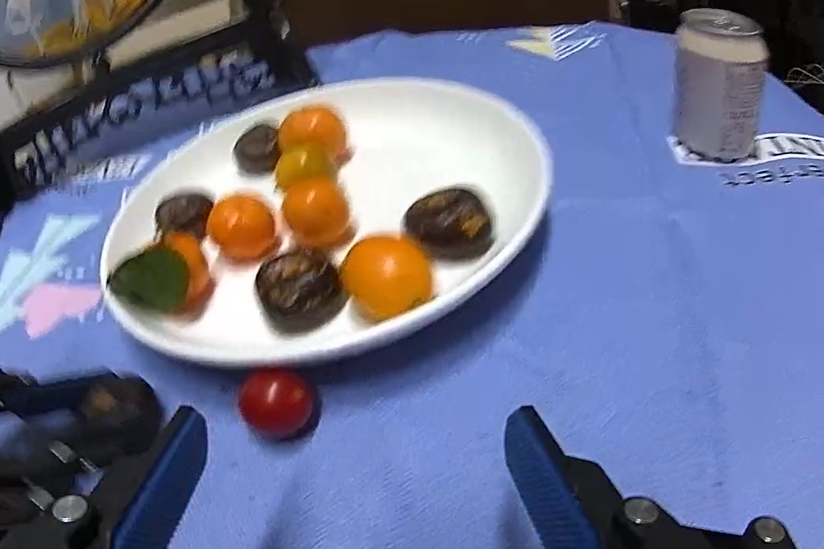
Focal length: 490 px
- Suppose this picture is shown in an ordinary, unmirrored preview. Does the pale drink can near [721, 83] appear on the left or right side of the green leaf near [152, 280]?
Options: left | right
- right
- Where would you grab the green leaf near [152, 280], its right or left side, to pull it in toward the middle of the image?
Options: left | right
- right
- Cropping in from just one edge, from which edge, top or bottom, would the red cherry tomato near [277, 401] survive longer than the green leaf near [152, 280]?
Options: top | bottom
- top
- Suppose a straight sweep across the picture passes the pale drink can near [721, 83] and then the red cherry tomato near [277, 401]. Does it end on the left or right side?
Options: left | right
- left
